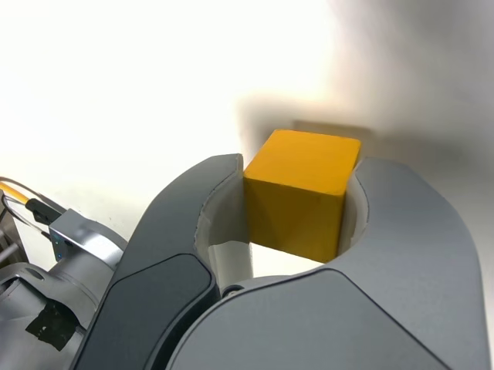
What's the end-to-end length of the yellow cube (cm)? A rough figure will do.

About 5 centimetres.

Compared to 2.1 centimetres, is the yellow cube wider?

Yes.

